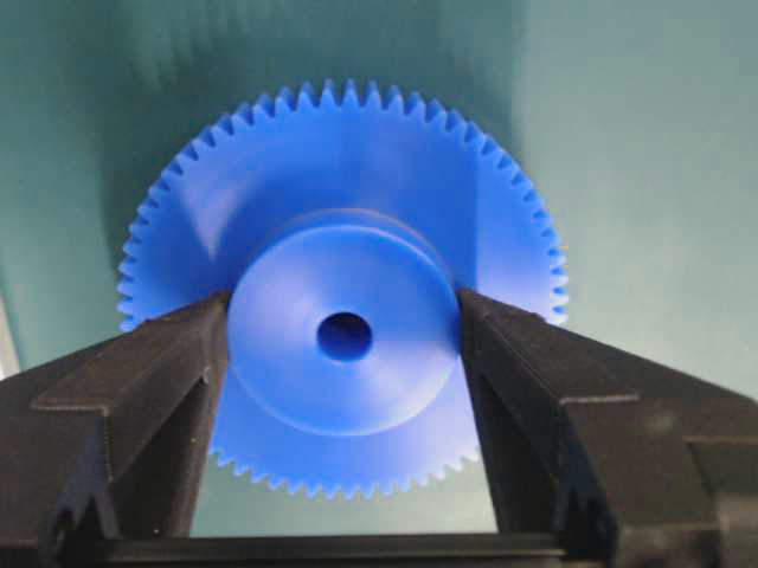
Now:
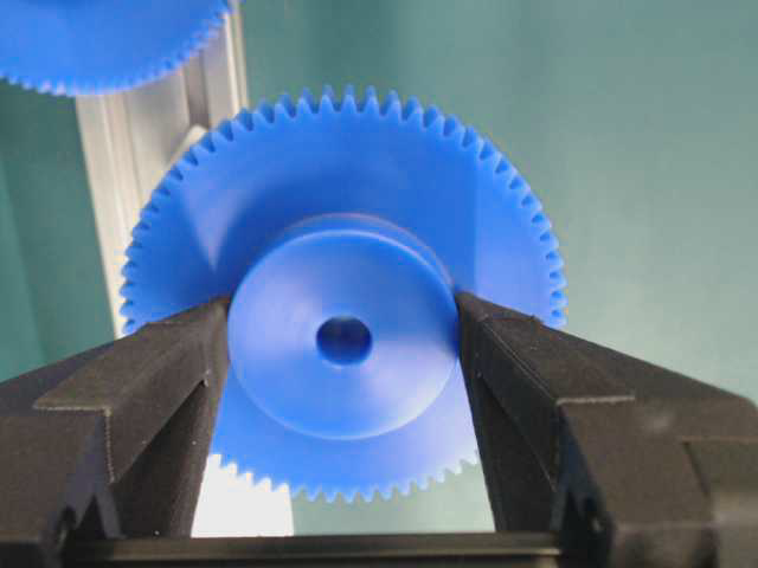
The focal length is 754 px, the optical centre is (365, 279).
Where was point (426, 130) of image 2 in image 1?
moved
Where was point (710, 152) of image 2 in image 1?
out of view
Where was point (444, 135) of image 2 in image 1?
moved
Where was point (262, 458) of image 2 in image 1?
moved
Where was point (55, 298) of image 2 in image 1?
out of view
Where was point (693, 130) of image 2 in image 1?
out of view
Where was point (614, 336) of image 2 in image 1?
hidden
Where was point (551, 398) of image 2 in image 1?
on the gripper
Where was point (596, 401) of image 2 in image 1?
on the gripper
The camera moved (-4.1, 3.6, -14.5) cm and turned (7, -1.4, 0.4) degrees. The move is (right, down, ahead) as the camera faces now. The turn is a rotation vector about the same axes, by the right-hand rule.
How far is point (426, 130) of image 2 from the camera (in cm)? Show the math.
In image 1: it moved, so can't triangulate
Depth by eye ≈ 15.5 cm
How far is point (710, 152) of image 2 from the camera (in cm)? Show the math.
In image 1: out of view, so can't triangulate
Depth by eye ≈ 31.5 cm
